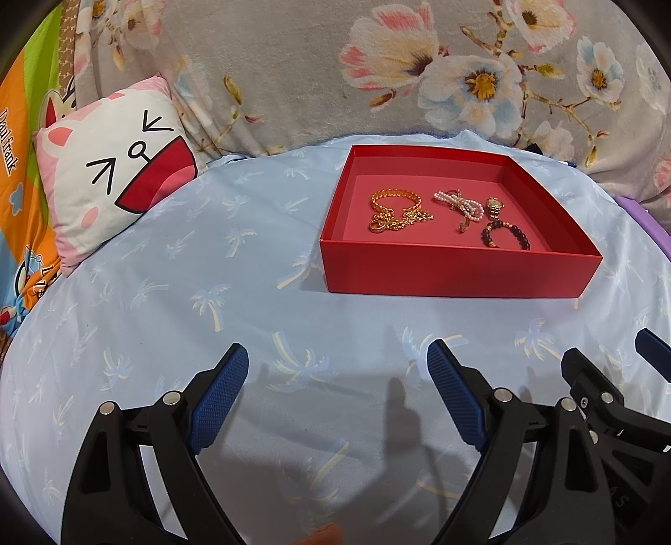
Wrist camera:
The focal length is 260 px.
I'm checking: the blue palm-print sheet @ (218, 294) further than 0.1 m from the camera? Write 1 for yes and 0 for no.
1

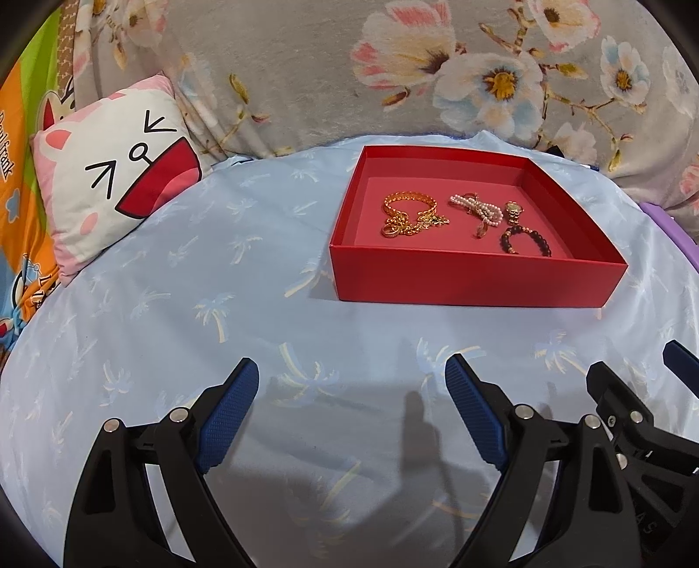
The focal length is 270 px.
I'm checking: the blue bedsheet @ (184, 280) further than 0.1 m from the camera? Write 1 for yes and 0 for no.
1

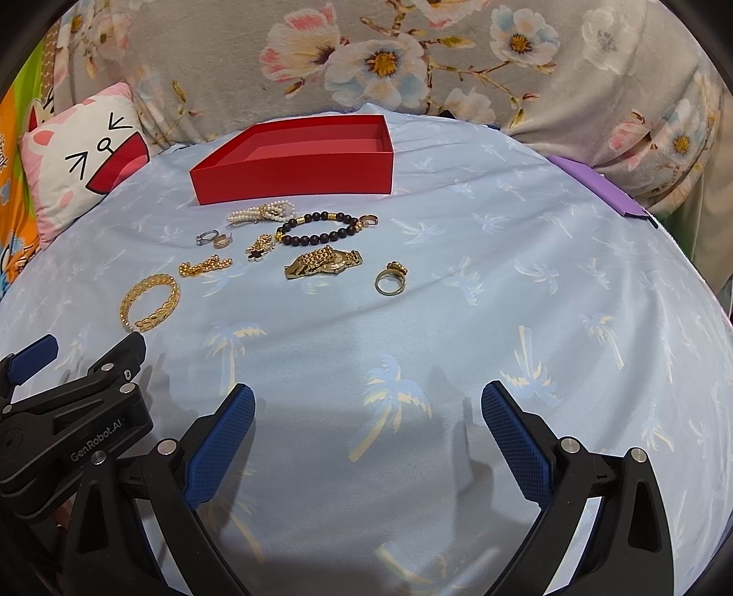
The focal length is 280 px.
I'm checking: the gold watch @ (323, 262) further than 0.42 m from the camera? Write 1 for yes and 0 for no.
0

